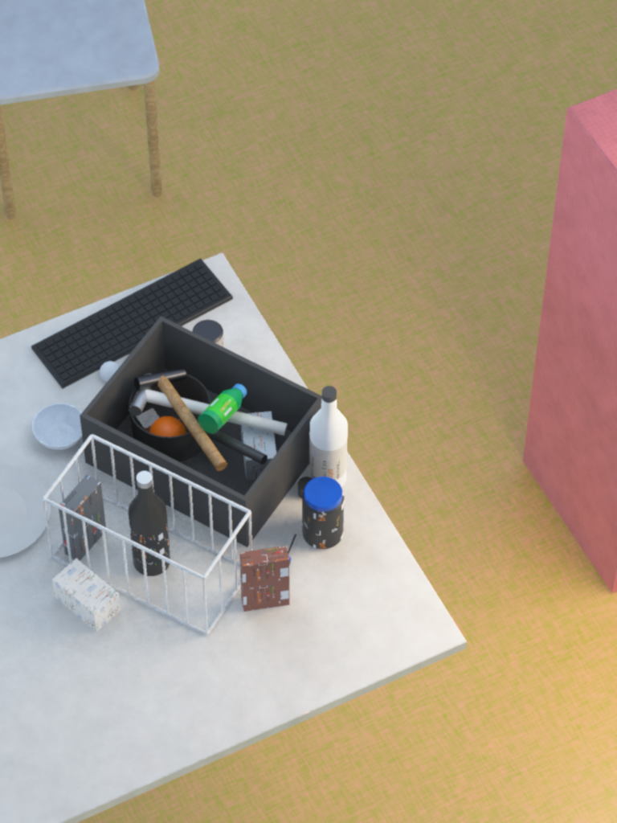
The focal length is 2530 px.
Question: How far off is the bottle at pixel (328, 440) from whoever took this picture?
Options: 16.5 m | 29.7 m | 9.2 m | 5.1 m
Answer: 5.1 m

Question: Could you estimate how far the point at (355, 295) is from the camera?
Options: 6.4 m | 9.4 m
Answer: 6.4 m

Question: Give the range difference of the point at (132, 280) relative to the box at pixel (264, 578).
Options: 0.2 m | 1.4 m | 0.3 m | 0.7 m
Answer: 1.4 m

